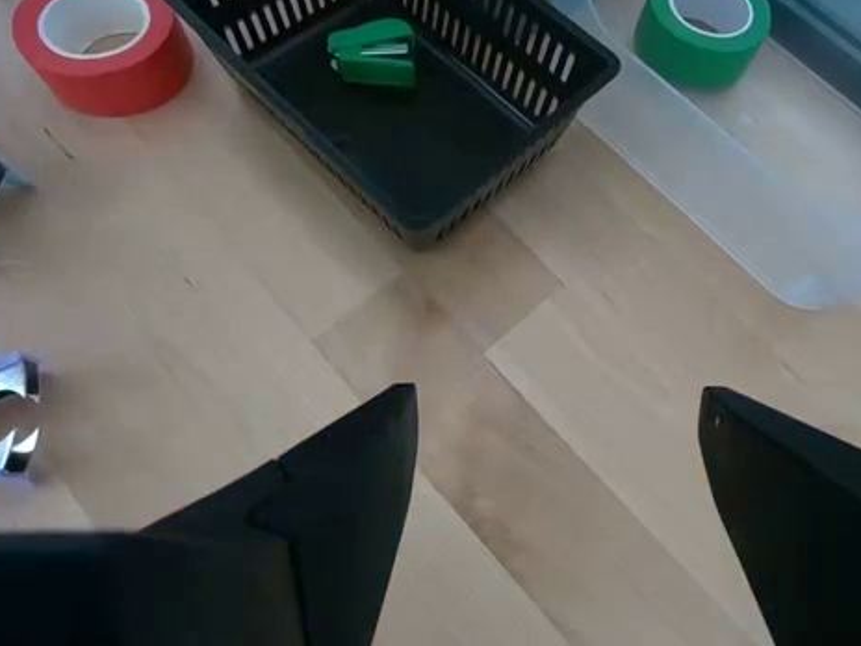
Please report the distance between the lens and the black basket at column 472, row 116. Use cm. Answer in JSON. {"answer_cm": 28.5}
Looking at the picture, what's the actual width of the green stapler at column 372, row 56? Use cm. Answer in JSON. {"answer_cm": 3.7}
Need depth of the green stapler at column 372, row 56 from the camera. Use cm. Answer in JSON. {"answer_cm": 27.4}
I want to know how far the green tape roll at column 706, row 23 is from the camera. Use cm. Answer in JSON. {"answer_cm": 30.2}
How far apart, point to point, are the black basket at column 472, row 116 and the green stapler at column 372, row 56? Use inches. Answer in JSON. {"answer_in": 2.1}
